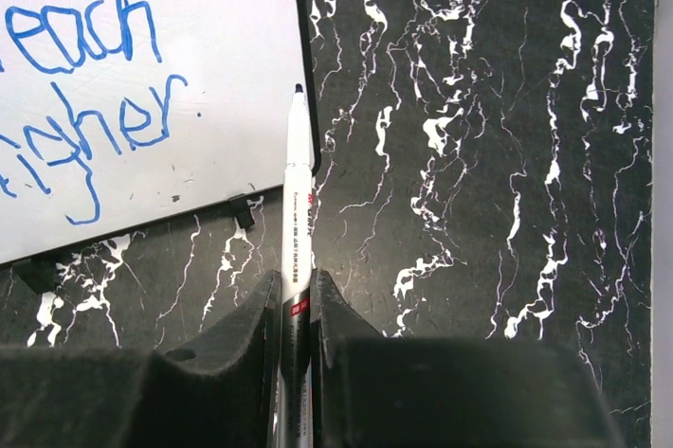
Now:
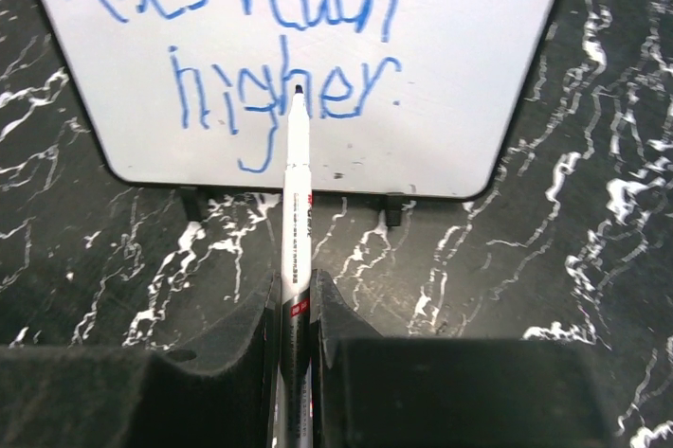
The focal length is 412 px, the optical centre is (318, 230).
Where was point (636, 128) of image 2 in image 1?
[428, 71]
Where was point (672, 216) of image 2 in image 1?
[478, 137]
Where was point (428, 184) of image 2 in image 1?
[265, 177]
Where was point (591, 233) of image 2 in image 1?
[423, 172]
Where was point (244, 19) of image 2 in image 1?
[0, 77]
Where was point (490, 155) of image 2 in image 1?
[307, 132]
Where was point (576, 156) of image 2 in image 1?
[389, 110]
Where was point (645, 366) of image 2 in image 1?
[496, 267]
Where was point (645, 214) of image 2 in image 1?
[458, 142]
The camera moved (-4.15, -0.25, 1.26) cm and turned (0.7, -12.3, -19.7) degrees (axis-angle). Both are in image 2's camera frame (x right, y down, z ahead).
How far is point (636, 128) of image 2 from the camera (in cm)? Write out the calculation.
Match in image 1: (428, 71)
Lens distortion: small
Without the rotation = (428, 71) rotated by (-0.7, 12.3, 19.7) degrees = (581, 128)
Disparity in x = 581 - 636 = -55 px
Pixels from centre = 581 - 318 = 263 px
Depth = (focal length * move right - pixels from centre * move ahead) / disparity = (412 * (-4.15) - 263 * 1.26) / (-55) = (-1709.8 - 331.38) / (-55) = -2041.18 / (-55) = 37.1 cm
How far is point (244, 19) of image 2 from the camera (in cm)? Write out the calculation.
Match in image 1: (0, 77)
Lens distortion: small
Without the rotation = (0, 77) rotated by (-0.7, 12.3, 19.7) degrees = (180, 27)
Disparity in x = 180 - 244 = -64 px
Pixels from centre = 180 - 318 = -138 px
Depth = (focal length * move right - pixels from centre * move ahead) / disparity = (412 * (-4.15) - (-138) * 1.26) / (-64) = (-1709.8 - (-173.88)) / (-64) = -1535.92 / (-64) = 24.0 cm
